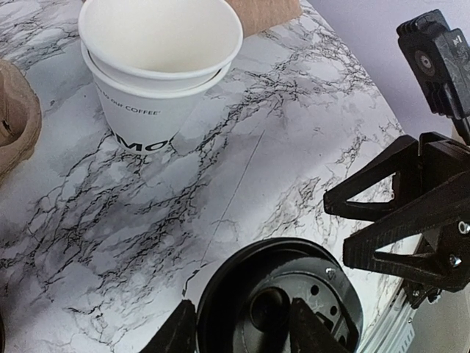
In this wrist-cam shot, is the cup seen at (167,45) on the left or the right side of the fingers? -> left
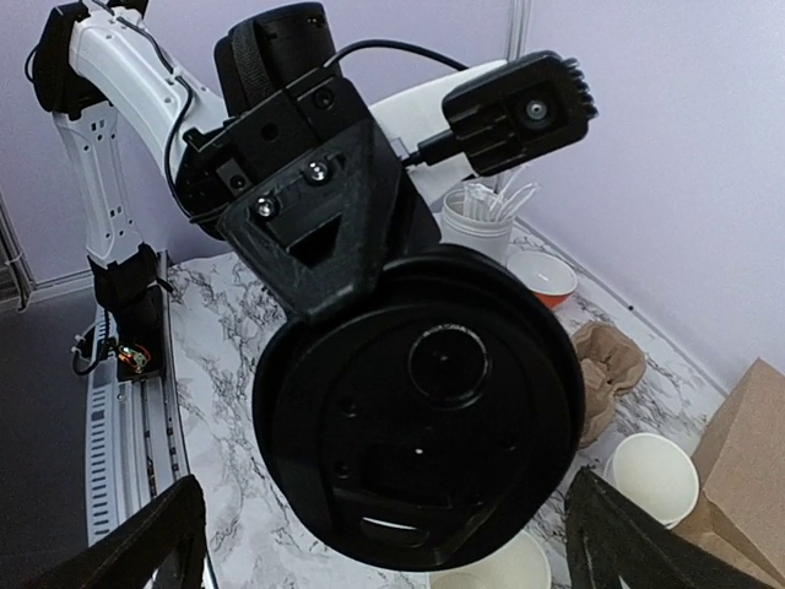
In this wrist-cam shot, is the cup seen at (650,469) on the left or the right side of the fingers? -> right
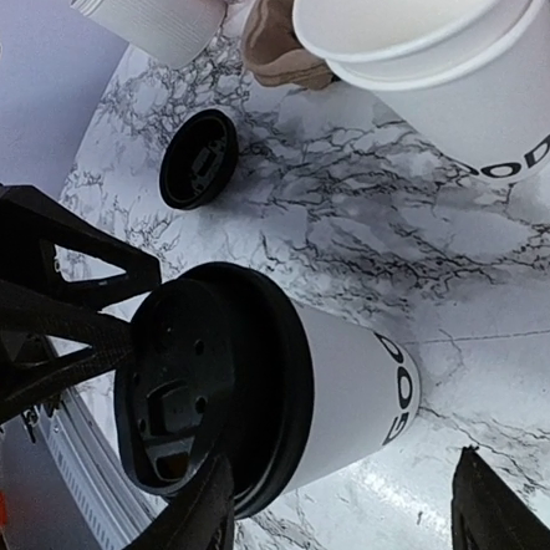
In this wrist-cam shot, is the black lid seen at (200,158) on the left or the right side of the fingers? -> left
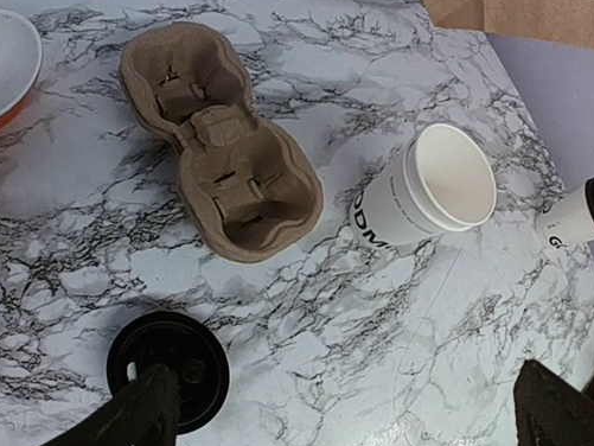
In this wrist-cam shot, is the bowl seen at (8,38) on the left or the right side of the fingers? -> left
